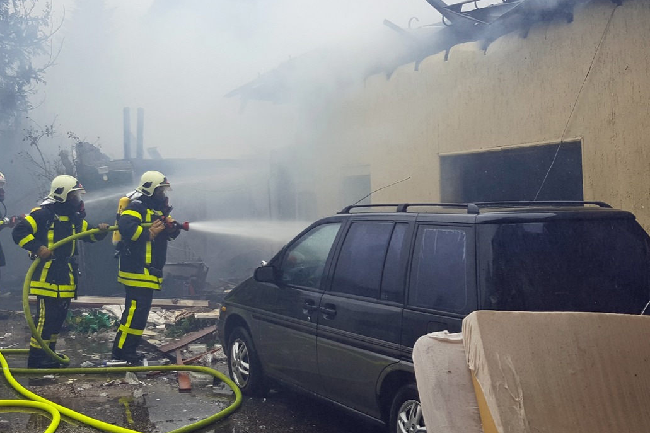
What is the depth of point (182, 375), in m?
5.945
